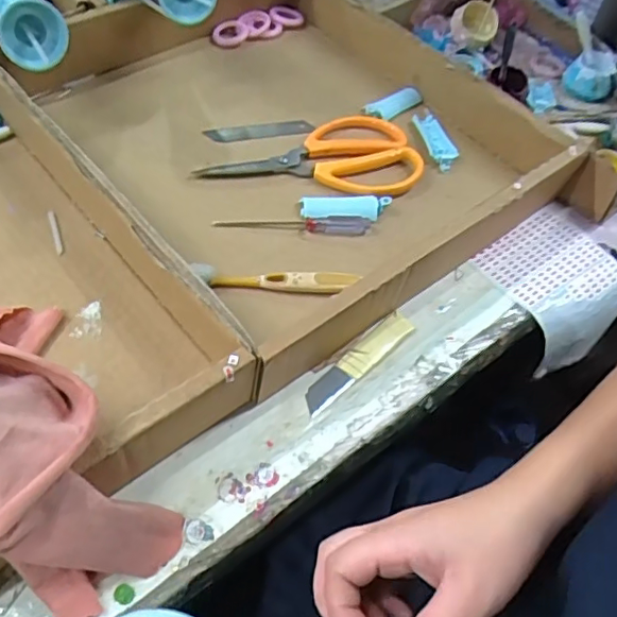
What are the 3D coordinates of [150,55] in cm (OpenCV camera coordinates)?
(-15.6, -24.8, 59.4)

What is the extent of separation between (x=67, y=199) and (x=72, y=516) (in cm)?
27.3

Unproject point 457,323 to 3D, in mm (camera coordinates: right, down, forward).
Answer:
(110, 12, 453)

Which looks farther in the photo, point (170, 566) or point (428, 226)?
point (428, 226)

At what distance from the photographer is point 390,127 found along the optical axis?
56.3 centimetres

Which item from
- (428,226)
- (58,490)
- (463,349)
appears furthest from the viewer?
(428,226)

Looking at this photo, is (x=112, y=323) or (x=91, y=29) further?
(x=91, y=29)

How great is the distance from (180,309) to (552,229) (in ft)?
1.072

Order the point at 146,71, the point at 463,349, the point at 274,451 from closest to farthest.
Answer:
the point at 274,451
the point at 463,349
the point at 146,71

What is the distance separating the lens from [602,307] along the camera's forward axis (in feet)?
1.618

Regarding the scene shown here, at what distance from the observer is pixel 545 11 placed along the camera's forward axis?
673 millimetres

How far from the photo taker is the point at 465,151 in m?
0.565

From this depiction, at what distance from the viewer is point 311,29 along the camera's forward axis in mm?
649

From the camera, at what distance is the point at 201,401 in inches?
13.00

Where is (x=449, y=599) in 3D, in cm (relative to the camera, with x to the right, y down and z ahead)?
(6.7, 13.8, 28.1)

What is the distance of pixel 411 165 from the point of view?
53.6cm

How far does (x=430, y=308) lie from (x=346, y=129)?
19.3 centimetres

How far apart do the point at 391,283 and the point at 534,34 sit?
472mm

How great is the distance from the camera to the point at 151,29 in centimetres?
57.4

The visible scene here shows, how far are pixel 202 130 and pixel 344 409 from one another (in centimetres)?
28.4

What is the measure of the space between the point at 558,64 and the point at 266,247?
1.427 ft

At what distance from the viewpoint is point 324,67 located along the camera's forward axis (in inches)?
23.87

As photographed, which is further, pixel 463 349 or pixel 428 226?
pixel 428 226
